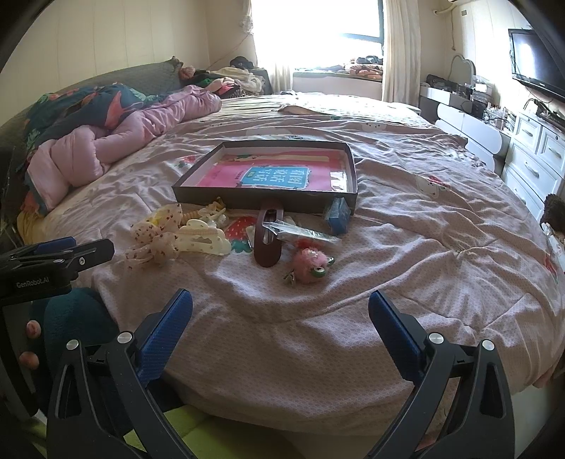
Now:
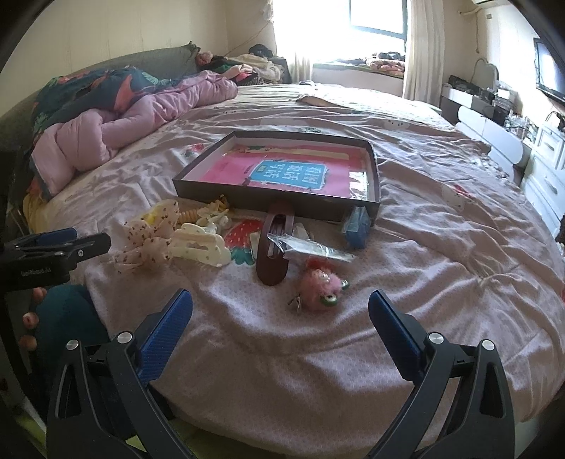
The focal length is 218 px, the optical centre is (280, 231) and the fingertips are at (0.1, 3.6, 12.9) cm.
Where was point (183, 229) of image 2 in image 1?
[188, 225]
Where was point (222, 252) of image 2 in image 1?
[223, 242]
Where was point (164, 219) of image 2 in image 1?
[169, 218]
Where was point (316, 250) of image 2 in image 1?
[304, 232]
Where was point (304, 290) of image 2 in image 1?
[296, 266]
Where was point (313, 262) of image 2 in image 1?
[302, 243]
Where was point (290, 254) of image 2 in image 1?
[283, 235]
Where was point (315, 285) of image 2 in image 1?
[305, 260]
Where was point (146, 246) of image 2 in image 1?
[154, 242]
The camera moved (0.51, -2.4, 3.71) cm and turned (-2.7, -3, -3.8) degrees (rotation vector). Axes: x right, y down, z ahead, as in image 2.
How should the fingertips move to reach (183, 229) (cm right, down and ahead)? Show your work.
Match in image 1: (188, 225)
Lens distortion: small
Without the rotation = (188, 225) rotated by (2.7, 3, 3.8) degrees = (202, 209)
Disparity in y = 209 - 229 = -20 px
Pixels from centre = 209 - 231 = -22 px
Depth = (focal length * move down - pixels from centre * move ahead) / disparity = (218 * (-2.4) - (-22) * 3.71) / (-20) = (-523.2 - (-81.62)) / (-20) = -441.58 / (-20) = 22.1 cm
Right of the camera ~ -10.5 cm
Down from the camera ~ -0.3 cm
Offset = (right, down, depth) - fingertips = (-10.5, -0.3, 22.1) - (0.1, 3.6, 12.9) = (-10.6, -3.9, 9.2) cm
Is that point where the fingertips would close? no
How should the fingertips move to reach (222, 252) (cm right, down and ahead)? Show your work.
Match in image 1: (223, 242)
Lens distortion: small
Without the rotation = (223, 242) rotated by (2.7, 3, 3.8) degrees = (235, 228)
Disparity in y = 228 - 252 = -24 px
Pixels from centre = 228 - 231 = -3 px
Depth = (focal length * move down - pixels from centre * move ahead) / disparity = (218 * (-2.4) - (-3) * 3.71) / (-24) = (-523.2 - (-11.13)) / (-24) = -512.07 / (-24) = 21.3 cm
Right of the camera = (x - centre x) * depth / focal length = (222 - 280) * 21.3 / 218 = -5.7 cm
Down from the camera = (y - centre y) * depth / focal length = (252 - 231) * 21.3 / 218 = 2.1 cm
Offset = (right, down, depth) - fingertips = (-5.7, 2.1, 21.3) - (0.1, 3.6, 12.9) = (-5.8, -1.5, 8.4) cm
Is that point where the fingertips would close? no
